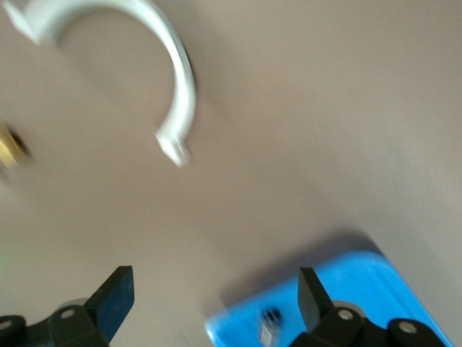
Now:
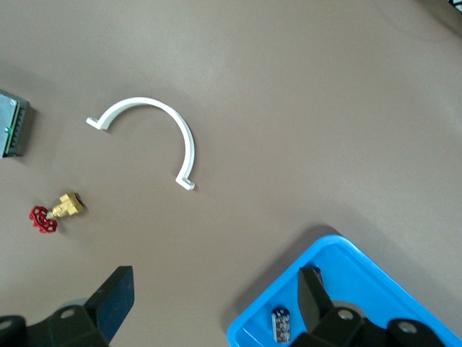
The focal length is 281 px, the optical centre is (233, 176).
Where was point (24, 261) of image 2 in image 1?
out of view
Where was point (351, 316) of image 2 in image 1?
on the gripper
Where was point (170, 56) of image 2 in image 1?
out of view
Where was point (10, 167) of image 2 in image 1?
out of view
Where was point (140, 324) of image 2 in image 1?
hidden
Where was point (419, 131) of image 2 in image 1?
out of view
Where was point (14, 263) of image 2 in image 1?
out of view
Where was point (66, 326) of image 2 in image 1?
on the gripper
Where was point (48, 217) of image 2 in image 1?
out of view
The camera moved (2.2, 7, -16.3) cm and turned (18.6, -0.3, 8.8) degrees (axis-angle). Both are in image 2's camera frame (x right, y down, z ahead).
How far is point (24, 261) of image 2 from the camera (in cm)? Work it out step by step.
Same point in image 1: out of view, so can't triangulate
Depth ≈ 51.4 cm
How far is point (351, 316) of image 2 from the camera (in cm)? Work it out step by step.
Same point in image 1: it moves with the camera, so can't triangulate
Depth ≈ 10.2 cm
